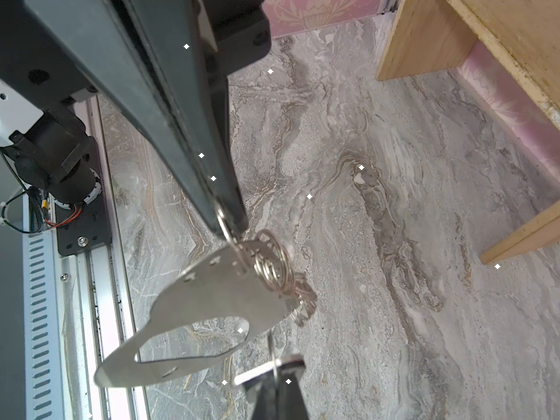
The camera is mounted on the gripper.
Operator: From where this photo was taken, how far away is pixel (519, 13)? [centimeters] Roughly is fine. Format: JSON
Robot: {"value_cm": 42}
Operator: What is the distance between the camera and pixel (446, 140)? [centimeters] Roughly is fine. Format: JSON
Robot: {"value_cm": 60}
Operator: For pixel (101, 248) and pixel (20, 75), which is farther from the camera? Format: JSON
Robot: {"value": "pixel (101, 248)"}
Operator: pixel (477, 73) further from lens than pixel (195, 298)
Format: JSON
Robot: {"value": true}
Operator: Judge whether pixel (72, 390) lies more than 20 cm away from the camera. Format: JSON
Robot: {"value": true}
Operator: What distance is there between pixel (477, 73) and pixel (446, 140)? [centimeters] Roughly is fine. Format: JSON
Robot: {"value_cm": 20}
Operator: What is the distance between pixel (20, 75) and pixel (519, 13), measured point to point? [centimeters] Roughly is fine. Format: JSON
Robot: {"value_cm": 55}
